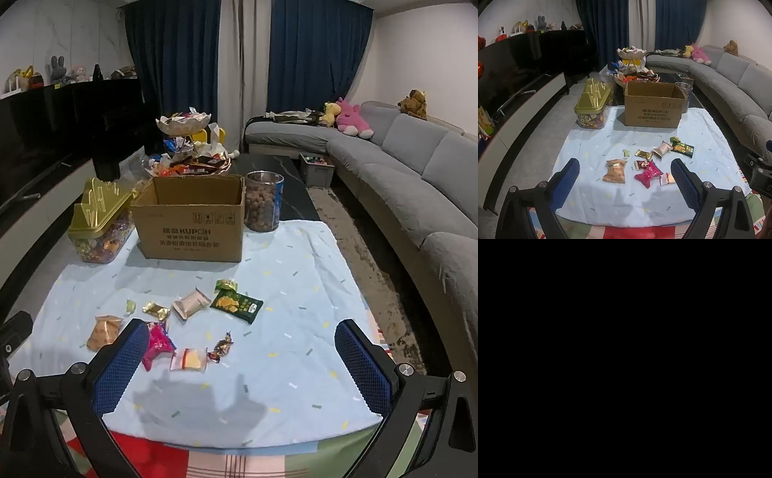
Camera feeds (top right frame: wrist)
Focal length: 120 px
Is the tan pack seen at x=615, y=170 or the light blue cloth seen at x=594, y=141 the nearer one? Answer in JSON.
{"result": "tan pack"}

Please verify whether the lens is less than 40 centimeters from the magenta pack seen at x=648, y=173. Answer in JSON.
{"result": true}

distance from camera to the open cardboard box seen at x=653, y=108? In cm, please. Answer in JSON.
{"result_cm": 45.1}

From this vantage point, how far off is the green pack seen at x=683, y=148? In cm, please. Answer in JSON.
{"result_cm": 40.4}

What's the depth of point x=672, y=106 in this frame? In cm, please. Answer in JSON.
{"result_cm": 43.5}

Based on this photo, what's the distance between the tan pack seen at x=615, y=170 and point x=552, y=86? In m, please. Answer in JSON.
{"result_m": 1.488}

